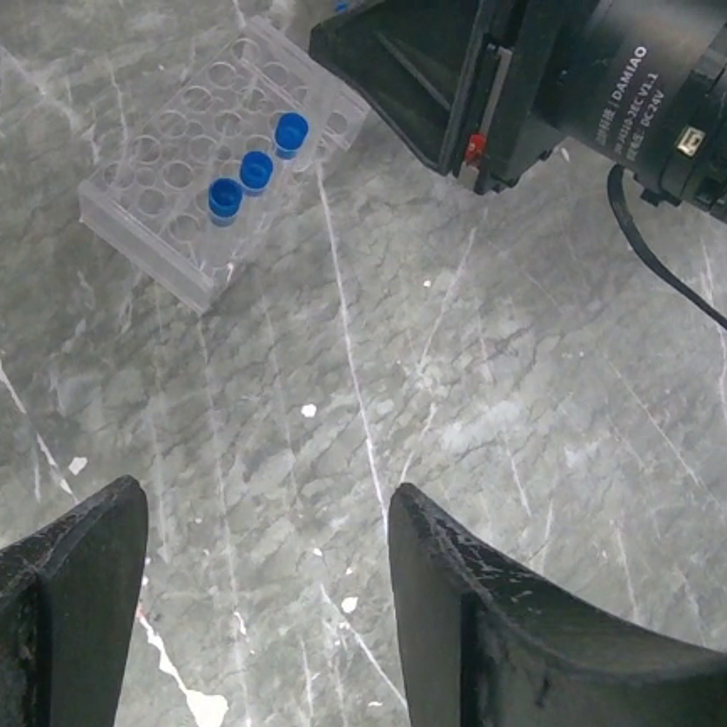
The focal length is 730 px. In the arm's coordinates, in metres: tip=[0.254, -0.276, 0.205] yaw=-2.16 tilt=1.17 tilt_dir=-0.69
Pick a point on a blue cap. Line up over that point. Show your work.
Blue cap: pixel (290, 133)
Going straight down, the gripper lands at: (184, 556)
Offset right in the picture ~ 0.027 m
Offset up in the picture ~ 0.163 m
Picture right, in the arm's axes = (cos(yaw), sin(yaw)) = (cos(-2.16), sin(-2.16)) = (-0.556, -0.831)
Picture up, in the arm's axes = (-sin(yaw), cos(yaw)) = (0.831, -0.556)
Move = offset right * picture right + offset up * picture up = 0.027 * (-0.556, -0.831) + 0.163 * (0.831, -0.556) = (0.120, -0.113) m
New position = tip + move = (0.254, -0.276) + (0.120, -0.113) = (0.374, -0.389) m
Length of the move = sqrt(0.120**2 + (-0.113)**2) = 0.165 m
Lined up before the move (within 0.02 m)? 0.165 >= 0.02, so no
